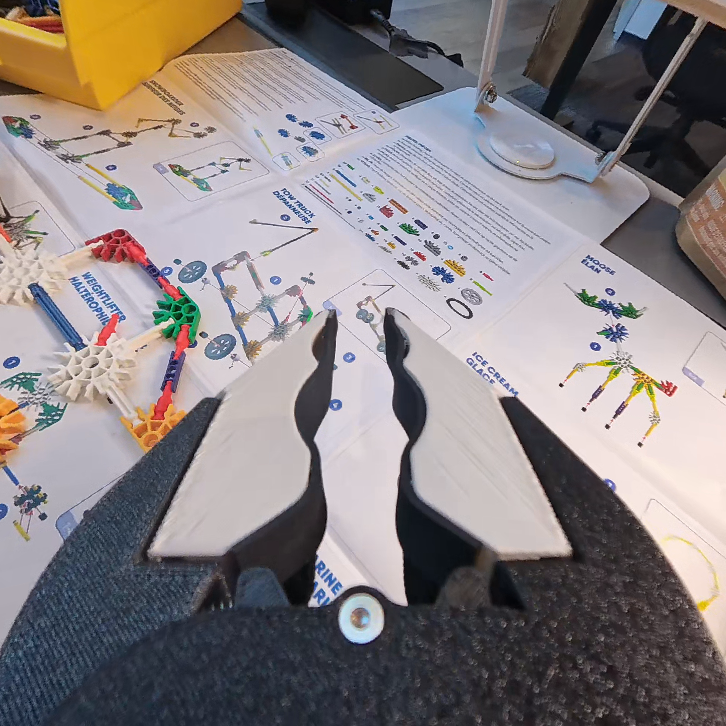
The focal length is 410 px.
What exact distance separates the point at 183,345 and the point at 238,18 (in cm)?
45.2

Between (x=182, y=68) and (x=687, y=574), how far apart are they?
51.8 cm

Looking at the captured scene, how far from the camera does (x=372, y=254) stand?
10.97 inches

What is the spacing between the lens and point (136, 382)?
20.6 cm

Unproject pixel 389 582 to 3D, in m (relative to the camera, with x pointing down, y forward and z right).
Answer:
(0.092, 0.174, 0.011)

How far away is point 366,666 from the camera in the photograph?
0.05 m

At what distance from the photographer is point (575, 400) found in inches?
9.38

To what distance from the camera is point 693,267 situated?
33.0cm

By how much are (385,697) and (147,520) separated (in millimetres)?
46

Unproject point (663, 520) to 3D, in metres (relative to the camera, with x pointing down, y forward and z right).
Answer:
(0.078, 0.204, 0.151)

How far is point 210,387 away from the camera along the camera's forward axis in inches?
8.30

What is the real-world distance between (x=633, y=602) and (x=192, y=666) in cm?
5.9

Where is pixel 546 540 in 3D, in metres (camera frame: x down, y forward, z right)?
(0.028, 0.065, 0.030)

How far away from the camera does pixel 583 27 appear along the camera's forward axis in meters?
1.52

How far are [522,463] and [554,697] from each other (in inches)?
1.52

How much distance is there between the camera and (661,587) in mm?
59

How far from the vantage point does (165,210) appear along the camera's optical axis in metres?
0.27

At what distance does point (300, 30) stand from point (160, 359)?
18.00 inches
